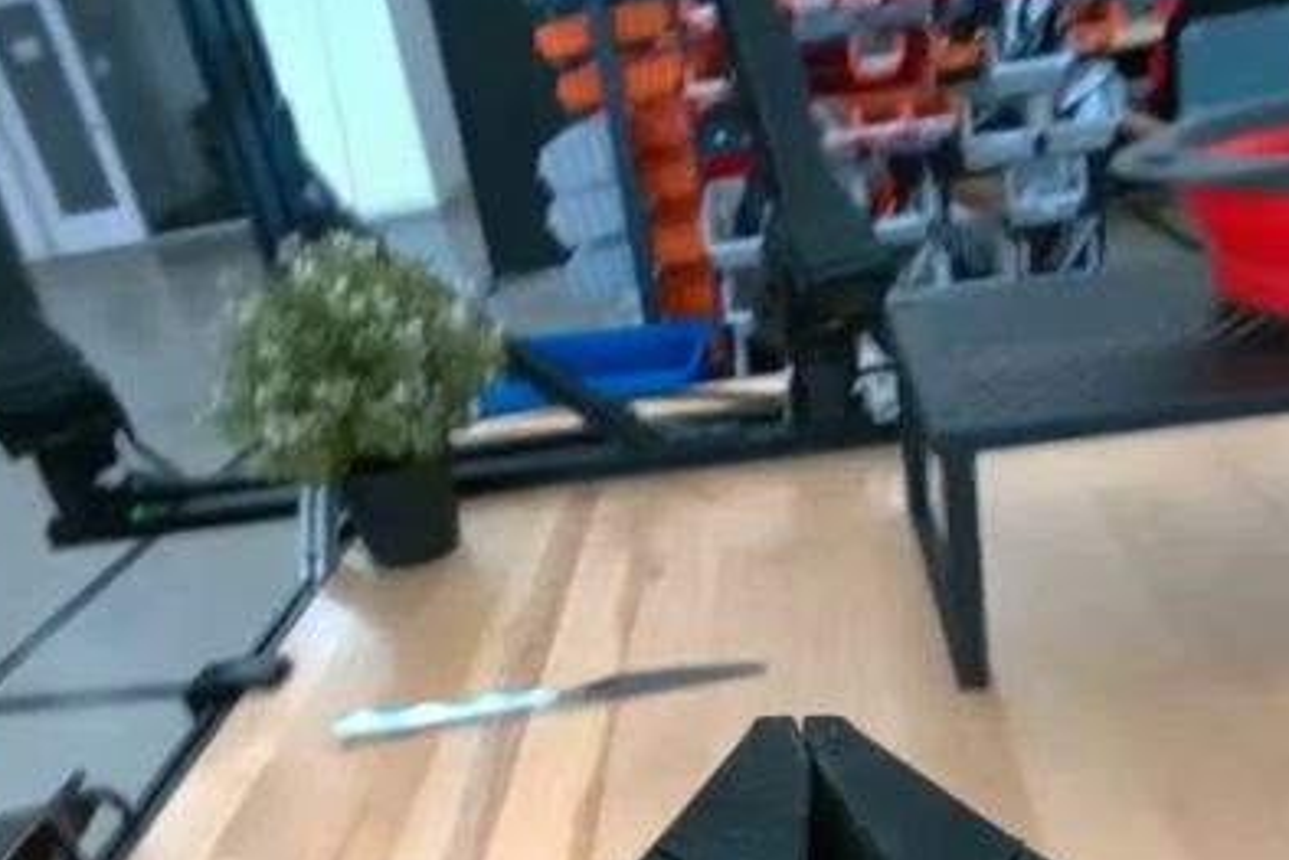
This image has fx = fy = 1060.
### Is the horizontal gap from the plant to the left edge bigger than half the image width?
no

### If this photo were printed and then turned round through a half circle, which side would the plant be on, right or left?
right

